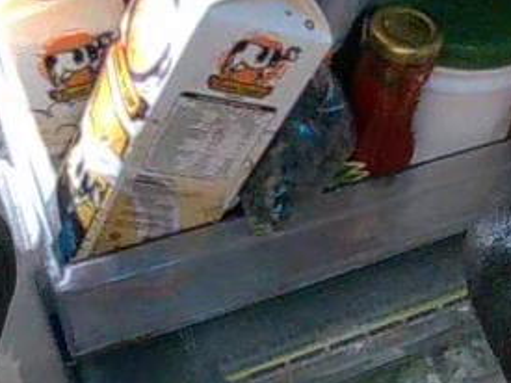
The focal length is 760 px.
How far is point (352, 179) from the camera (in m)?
0.435
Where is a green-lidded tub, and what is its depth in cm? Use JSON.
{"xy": [484, 38], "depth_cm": 40.4}
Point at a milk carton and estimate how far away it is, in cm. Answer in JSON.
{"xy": [186, 97], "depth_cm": 33.4}
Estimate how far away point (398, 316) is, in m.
0.506
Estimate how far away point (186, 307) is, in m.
0.461
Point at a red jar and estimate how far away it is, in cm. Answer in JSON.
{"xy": [398, 86], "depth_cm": 39.2}
